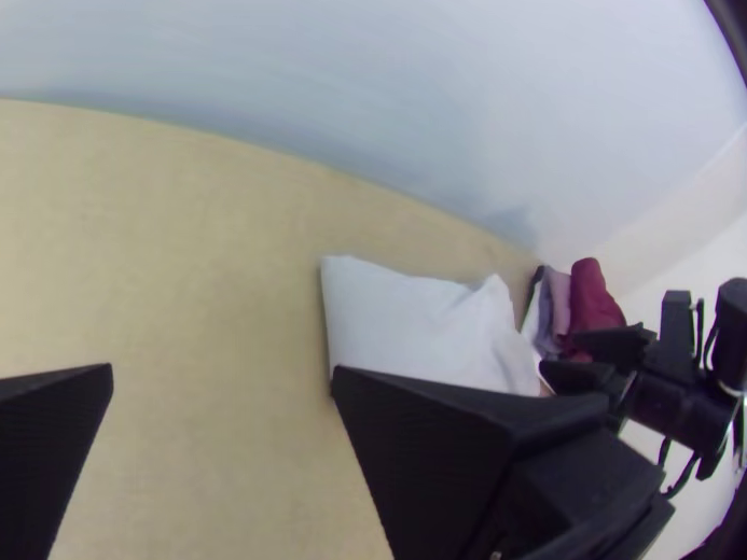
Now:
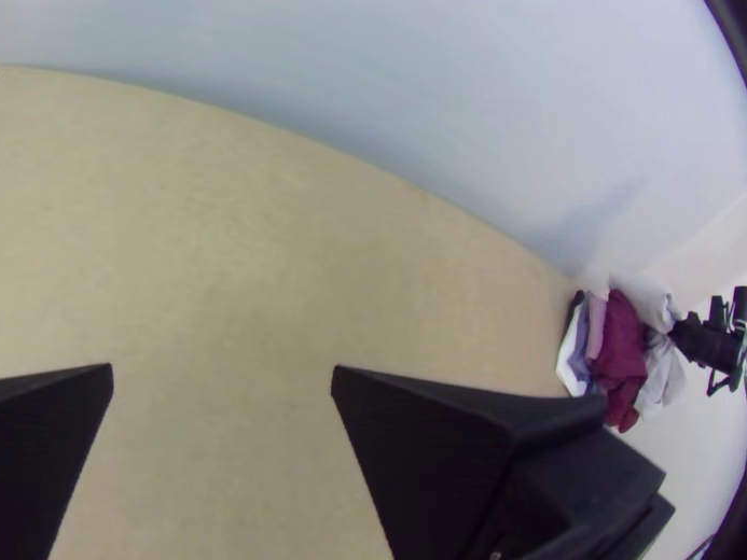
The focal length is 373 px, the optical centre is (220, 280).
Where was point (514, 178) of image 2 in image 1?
[456, 153]
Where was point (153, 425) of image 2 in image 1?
hidden
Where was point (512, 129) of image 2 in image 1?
[447, 101]
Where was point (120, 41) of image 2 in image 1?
[16, 59]
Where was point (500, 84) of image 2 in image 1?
[426, 53]
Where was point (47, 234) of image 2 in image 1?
out of view
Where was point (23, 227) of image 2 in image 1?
out of view
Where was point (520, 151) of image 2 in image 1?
[458, 124]
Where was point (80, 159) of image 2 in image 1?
out of view
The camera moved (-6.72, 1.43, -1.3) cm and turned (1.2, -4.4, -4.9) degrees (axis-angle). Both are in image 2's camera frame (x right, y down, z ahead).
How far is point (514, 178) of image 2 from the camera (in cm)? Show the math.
Match in image 1: (456, 153)
Lens distortion: too large to triangulate
Depth ≈ 43.1 cm
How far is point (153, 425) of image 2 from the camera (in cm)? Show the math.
Match in image 1: hidden, so can't triangulate
Depth ≈ 26.2 cm
